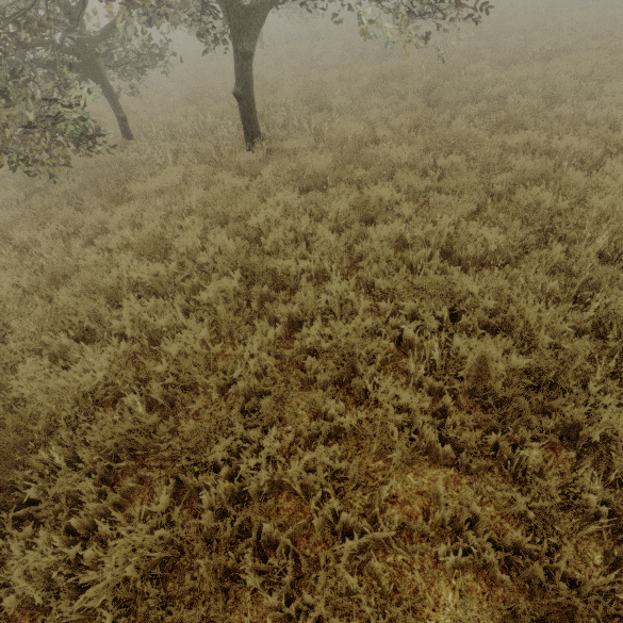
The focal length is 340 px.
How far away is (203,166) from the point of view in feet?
23.6

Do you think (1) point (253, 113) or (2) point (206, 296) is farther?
(1) point (253, 113)

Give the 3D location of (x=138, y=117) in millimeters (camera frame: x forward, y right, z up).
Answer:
(11190, -5536, 6205)

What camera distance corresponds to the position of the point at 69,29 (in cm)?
793

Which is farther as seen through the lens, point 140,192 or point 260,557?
point 140,192

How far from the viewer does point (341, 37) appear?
20.5m

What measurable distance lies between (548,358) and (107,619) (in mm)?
3853

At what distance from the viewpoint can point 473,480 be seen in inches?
110

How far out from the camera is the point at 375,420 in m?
3.04

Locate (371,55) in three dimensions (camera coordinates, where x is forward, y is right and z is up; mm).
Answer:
(15775, 2707, 11544)

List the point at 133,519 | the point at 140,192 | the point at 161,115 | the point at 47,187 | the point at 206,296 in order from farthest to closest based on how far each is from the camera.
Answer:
the point at 161,115, the point at 47,187, the point at 140,192, the point at 206,296, the point at 133,519

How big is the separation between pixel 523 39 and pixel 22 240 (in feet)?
64.3

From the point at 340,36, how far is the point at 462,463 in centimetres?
2477

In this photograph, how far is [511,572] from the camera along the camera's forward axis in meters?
2.33

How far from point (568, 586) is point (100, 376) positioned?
4.07 meters

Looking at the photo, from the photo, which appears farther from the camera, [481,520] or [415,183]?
[415,183]

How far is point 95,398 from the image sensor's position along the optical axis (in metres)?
3.51

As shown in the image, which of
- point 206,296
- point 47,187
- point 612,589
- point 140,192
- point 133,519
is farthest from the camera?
point 47,187

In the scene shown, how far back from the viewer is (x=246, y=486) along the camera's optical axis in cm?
282

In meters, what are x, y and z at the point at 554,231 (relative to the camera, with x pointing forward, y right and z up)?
(4.65, 3.31, 1.08)

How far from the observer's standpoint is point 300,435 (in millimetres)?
3223

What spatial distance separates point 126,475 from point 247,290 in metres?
2.45
